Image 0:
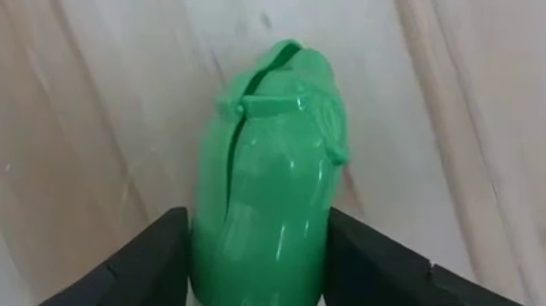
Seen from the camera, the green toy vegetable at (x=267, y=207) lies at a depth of 8.2 cm.
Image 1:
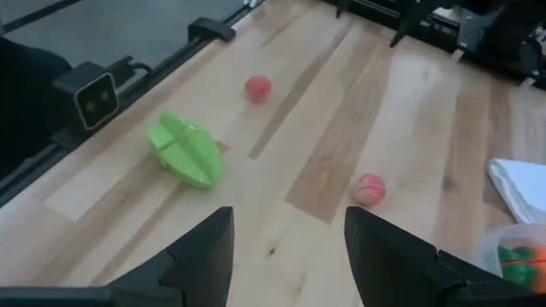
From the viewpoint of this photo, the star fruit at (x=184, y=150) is 27.7 cm away.
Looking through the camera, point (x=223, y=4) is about 51.0 cm away.
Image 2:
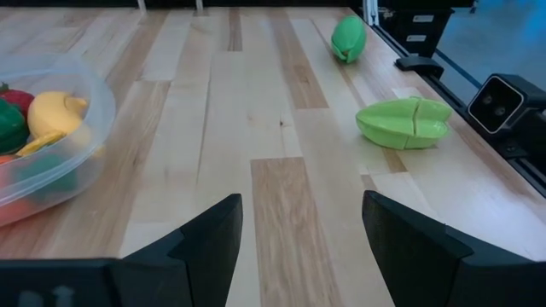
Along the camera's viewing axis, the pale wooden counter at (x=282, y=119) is 28.9 cm out.
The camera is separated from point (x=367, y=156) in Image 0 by 11.9 cm.
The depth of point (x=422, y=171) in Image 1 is 36.3 cm.
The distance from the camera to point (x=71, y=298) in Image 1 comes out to 3.3 cm.
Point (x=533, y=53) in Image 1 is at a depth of 53.6 cm.
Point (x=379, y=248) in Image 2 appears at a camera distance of 9.2 cm.
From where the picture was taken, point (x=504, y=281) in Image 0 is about 13.2 cm away.
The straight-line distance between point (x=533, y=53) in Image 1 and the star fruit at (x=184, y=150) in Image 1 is 56.0 cm.
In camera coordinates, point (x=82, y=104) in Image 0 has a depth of 10.3 cm.
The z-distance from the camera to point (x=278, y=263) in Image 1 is 26.4 cm.
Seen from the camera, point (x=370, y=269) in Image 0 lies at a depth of 8.0 cm.
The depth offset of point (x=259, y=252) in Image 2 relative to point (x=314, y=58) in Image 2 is -21.6 cm.
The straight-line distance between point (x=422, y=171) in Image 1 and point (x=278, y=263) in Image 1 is 19.5 cm.
